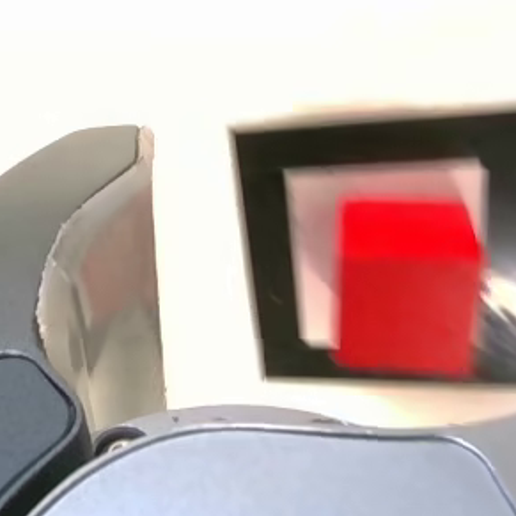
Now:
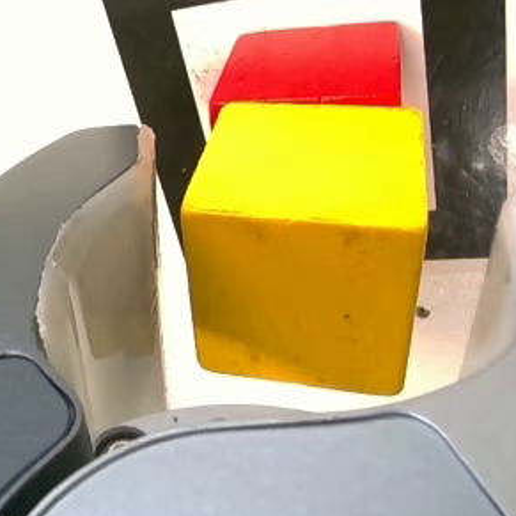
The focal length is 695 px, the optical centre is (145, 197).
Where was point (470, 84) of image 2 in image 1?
[515, 251]
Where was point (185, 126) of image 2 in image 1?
[281, 263]
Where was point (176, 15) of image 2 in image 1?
[286, 172]
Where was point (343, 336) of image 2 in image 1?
hidden
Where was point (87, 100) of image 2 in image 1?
[202, 234]
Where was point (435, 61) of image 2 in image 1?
[490, 231]
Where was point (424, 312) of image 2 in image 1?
hidden
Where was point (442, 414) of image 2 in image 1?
on the gripper
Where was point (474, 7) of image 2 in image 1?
out of view
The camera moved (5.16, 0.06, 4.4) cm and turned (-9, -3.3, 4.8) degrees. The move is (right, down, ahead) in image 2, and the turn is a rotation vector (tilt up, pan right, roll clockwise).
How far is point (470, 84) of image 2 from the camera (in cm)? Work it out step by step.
In image 1: (515, 251)
Lens distortion: small
With the camera's turn undone = (515, 251) rotated by (9, 3.3, -4.8) degrees = (568, 108)
Shift in x = 568 − 470 = 98 px
Pixels from centre = 568 − 145 = 423 px
Depth = (focal length × move right − pixels from centre × move ahead) / shift = (695 × 5.16 − 423 × 4.4) / 98 = (3586.2 − 1861.2) / 98 = 1725 / 98 = 17.6 cm
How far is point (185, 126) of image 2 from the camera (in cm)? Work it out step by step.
In image 1: (281, 263)
Lens distortion: small
With the camera's turn undone = (281, 263) rotated by (9, 3.3, -4.8) degrees = (323, 140)
Shift in x = 323 − 185 = 138 px
Pixels from centre = 323 − 145 = 178 px
Depth = (focal length × move right − pixels from centre × move ahead) / shift = (695 × 5.16 − 178 × 4.4) / 138 = (3586.2 − 783.2) / 138 = 2803 / 138 = 20.3 cm
